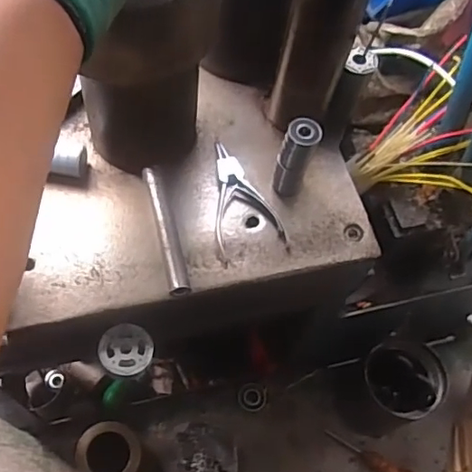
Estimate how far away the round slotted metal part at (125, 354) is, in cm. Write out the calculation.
Edges: (96, 351), (154, 351)
Physical size across the line of sight ≈ 5.6 cm
Apparent size = 154 − 96 = 58 px
Focal length ≈ 530 px
Distance from the camera = focal length × physical size ÷ apparent size = 530 × 5.6 ÷ 58 = 51.2 cm
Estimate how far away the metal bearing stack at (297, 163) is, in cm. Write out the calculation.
Edges: (311, 119), (277, 195)
Physical size across the line of sight ≈ 8.2 cm
Apparent size = √((311 − 277)² + (195 − 119)²) = 83 px
Distance from the camera = focal length × physical size ÷ apparent size = 530 × 8.2 ÷ 83 = 52.4 cm
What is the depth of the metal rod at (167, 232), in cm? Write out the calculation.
Edges: (151, 168), (182, 296)
Physical size across the line of sight ≈ 12.8 cm
Apparent size = √((182 − 151)² + (296 − 168)²) = 132 px
Distance from the camera = focal length × physical size ÷ apparent size = 530 × 12.8 ÷ 132 = 51.4 cm
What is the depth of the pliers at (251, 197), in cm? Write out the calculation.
Edges: (217, 142), (288, 249)
Physical size across the line of sight ≈ 12.9 cm
Apparent size = √((288 − 217)² + (249 − 142)²) = 128 px
Distance from the camera = focal length × physical size ÷ apparent size = 530 × 12.9 ÷ 128 = 53.4 cm
